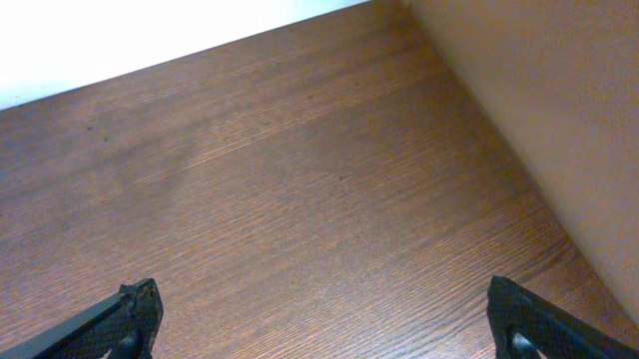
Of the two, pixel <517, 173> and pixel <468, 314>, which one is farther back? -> pixel <517, 173>
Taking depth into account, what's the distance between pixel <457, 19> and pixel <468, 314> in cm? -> 34.8
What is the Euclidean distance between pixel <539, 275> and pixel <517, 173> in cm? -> 11.9
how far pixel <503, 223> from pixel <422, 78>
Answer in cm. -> 20.6
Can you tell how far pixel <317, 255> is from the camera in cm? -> 33.0
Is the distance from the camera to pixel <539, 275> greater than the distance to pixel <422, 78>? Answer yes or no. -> no
